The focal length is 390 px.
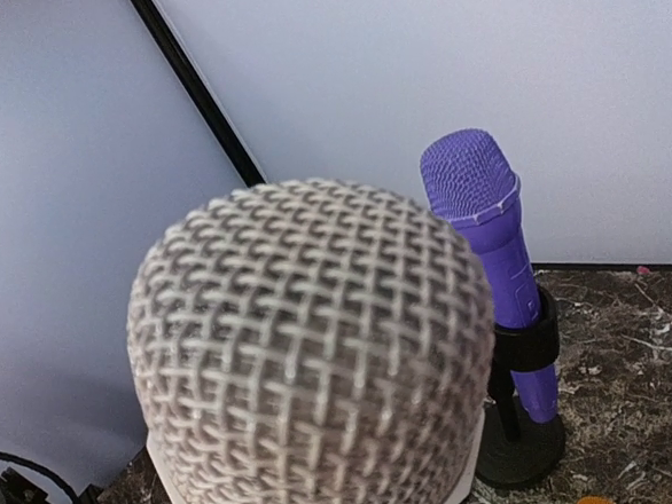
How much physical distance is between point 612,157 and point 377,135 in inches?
14.10

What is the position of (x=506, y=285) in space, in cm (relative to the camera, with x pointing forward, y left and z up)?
(19.6, -9.1, -1.8)

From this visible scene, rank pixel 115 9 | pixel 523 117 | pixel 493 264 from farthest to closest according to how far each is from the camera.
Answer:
pixel 115 9 → pixel 523 117 → pixel 493 264

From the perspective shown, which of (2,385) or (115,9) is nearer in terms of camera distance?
(2,385)

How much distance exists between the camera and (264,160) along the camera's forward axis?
82.4cm

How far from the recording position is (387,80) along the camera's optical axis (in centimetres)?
53.3

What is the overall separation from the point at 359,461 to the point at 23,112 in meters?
0.78

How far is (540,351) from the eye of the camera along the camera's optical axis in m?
0.21

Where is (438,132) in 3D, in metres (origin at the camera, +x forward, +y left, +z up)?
(0.544, -0.151, 0.174)

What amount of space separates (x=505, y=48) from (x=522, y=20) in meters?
0.04

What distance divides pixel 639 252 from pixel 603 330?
150 mm

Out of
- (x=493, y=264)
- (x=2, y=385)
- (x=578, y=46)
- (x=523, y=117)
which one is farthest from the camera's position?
(x=2, y=385)

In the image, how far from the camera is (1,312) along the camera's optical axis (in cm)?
49.8

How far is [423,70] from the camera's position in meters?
0.49

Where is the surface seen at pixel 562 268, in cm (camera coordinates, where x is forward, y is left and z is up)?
(53.8, -35.0, -2.6)

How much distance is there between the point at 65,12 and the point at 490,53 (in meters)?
0.77

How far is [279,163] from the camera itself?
0.80 m

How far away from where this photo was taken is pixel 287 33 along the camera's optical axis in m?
0.57

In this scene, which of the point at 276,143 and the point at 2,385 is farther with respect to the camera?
the point at 276,143

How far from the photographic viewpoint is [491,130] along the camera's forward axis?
0.49 metres

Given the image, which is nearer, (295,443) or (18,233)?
(295,443)

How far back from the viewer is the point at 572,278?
0.50m

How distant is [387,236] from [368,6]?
52.1 centimetres
